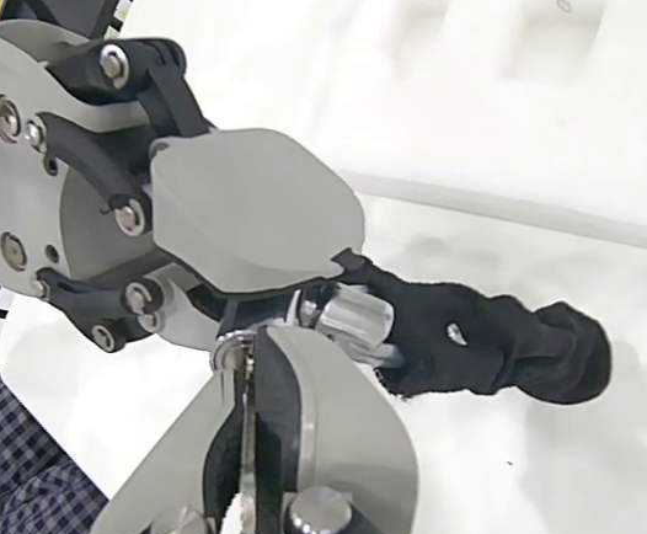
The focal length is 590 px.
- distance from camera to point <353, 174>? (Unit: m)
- 0.43 metres from the camera.
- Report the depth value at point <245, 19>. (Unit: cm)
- 56 centimetres or so.
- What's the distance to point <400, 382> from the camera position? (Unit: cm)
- Its depth is about 16 centimetres.
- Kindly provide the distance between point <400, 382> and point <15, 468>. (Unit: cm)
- Looks like 73 centimetres.
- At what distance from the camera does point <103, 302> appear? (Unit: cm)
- Close to 16 centimetres.
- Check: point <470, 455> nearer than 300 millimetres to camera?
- No
